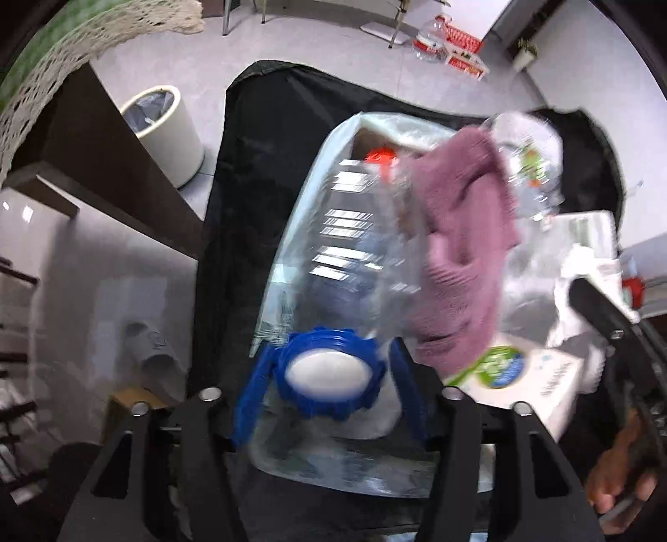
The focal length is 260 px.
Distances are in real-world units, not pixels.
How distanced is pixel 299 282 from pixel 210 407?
78 millimetres

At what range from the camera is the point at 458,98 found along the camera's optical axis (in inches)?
39.82

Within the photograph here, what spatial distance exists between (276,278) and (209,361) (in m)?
0.19

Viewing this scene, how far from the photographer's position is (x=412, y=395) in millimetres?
81

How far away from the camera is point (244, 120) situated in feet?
0.79

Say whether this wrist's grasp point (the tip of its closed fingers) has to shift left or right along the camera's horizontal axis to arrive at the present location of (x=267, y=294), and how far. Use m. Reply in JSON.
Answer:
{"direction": "left", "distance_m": 0.031}

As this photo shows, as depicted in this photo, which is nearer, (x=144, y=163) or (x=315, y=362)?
(x=315, y=362)

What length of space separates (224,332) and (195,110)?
0.94 meters

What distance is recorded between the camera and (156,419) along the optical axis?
0.200 ft

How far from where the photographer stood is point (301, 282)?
13.2 centimetres

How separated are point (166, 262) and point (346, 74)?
1.07 m

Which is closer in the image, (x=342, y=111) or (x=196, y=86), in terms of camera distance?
(x=342, y=111)

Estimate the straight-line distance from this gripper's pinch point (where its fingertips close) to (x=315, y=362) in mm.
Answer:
23

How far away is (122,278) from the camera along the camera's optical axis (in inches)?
22.94

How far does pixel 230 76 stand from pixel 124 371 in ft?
3.92

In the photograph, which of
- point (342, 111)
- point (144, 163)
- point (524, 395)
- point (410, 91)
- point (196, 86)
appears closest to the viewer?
point (524, 395)

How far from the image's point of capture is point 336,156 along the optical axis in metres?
0.15

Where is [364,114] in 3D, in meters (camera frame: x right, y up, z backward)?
(0.025, 0.122, -0.159)

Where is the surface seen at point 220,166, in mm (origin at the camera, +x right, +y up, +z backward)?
(-137, 141, -277)

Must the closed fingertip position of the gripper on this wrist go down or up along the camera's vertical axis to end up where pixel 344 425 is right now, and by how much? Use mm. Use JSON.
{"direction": "down", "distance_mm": 37}

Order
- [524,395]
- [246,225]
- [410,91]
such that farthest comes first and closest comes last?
1. [410,91]
2. [246,225]
3. [524,395]

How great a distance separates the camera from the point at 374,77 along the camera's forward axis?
0.92m

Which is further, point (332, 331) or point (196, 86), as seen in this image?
point (196, 86)

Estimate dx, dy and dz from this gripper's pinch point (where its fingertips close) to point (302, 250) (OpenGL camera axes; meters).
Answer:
(-0.014, 0.051, -0.003)

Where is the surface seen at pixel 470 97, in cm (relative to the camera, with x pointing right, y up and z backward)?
(81.5, 106.2, -104.4)

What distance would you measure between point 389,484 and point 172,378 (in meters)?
0.66

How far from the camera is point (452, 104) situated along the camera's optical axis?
3.226 ft
